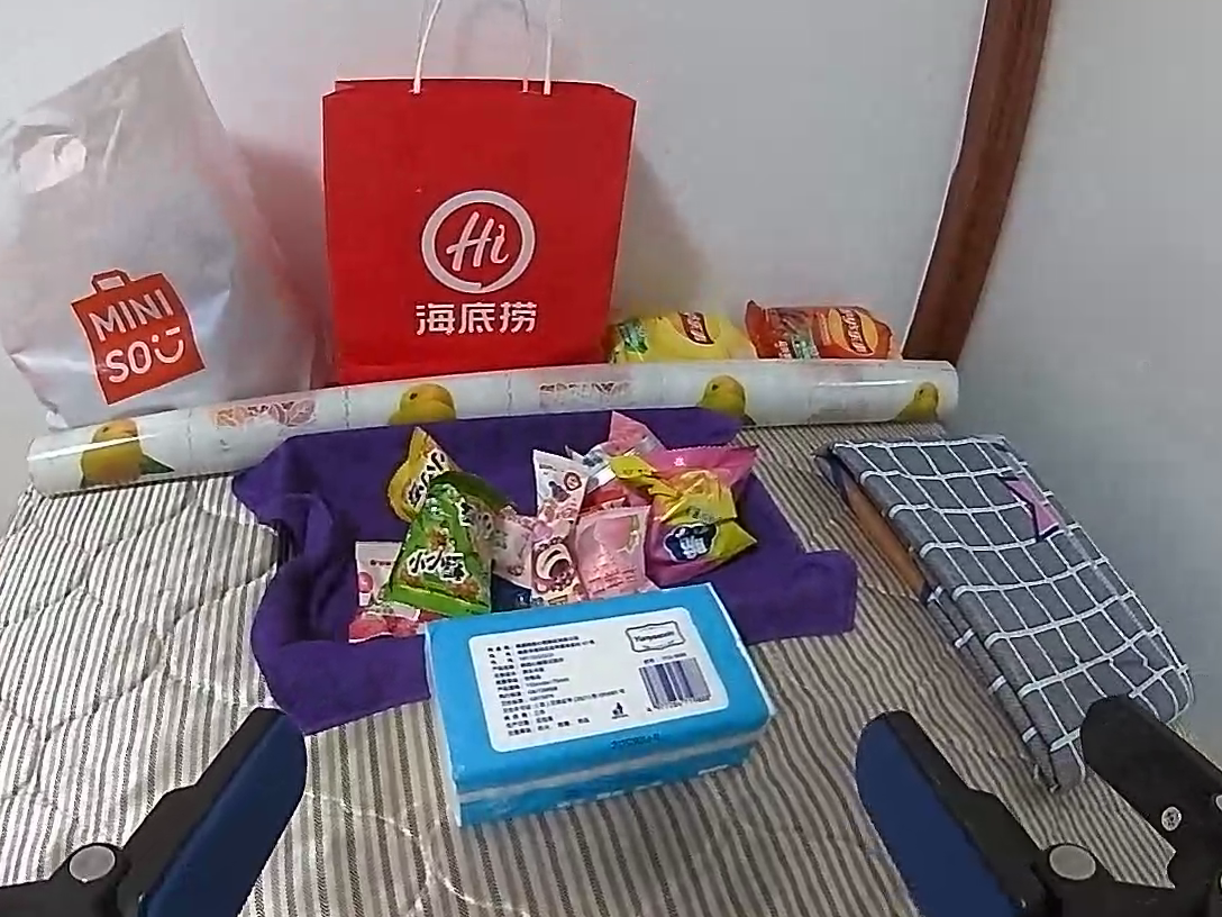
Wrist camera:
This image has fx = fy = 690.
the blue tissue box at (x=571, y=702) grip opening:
9.8 cm.
